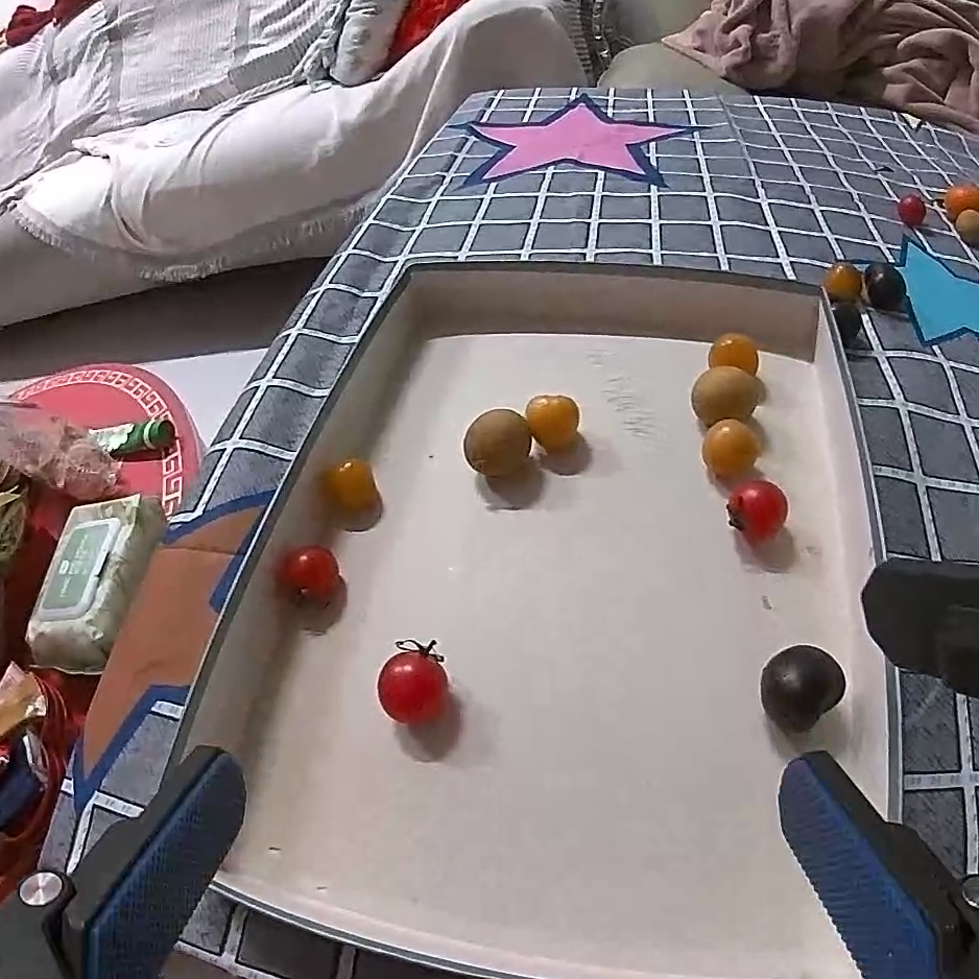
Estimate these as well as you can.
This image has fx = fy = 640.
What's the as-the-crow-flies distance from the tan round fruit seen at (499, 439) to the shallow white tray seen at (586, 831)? 144 millimetres.
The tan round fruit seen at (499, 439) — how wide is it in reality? 26 millimetres.
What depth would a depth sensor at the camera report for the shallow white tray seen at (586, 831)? 179 millimetres.
